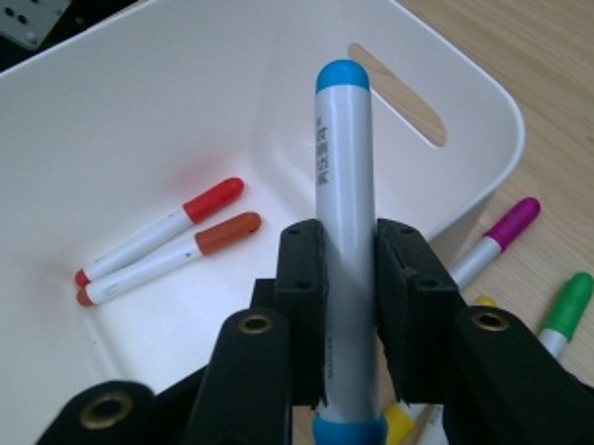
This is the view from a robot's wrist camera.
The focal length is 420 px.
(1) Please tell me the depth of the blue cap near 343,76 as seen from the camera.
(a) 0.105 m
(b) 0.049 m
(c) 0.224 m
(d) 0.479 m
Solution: (a)
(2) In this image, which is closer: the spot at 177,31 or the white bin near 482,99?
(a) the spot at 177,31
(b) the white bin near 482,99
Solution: (b)
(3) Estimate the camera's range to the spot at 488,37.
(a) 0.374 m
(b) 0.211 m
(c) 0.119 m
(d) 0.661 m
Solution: (a)
